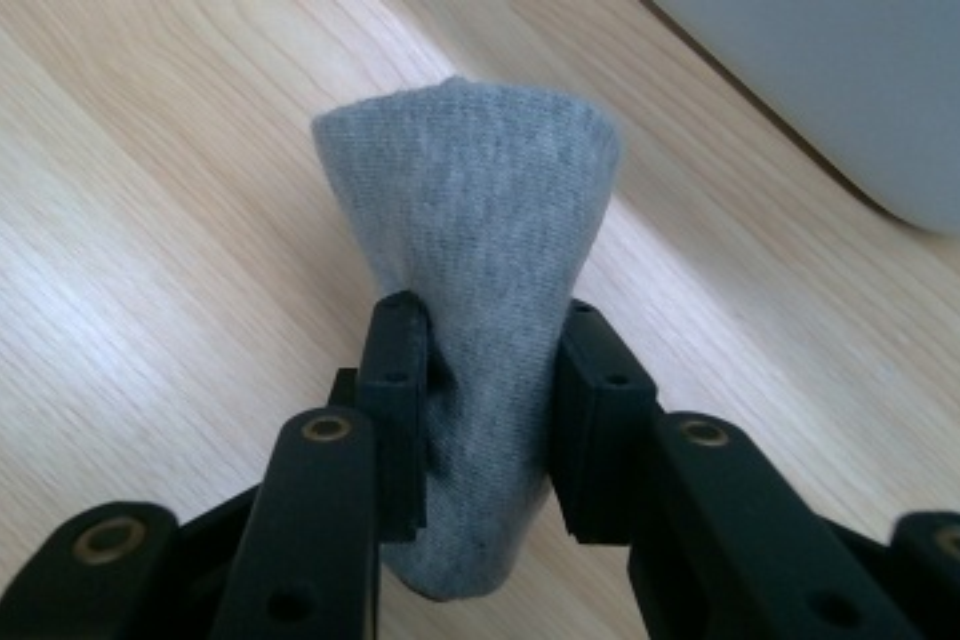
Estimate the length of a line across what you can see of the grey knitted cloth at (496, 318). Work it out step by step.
Actual size: about 6.5 cm
Opposite edges: (456, 80), (530, 519)
Size in pixels = sqrt((530 - 456)^2 + (519 - 80)^2) = 445 px
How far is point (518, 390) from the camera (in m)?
0.09
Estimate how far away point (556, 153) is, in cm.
7.3
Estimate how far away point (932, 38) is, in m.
0.10
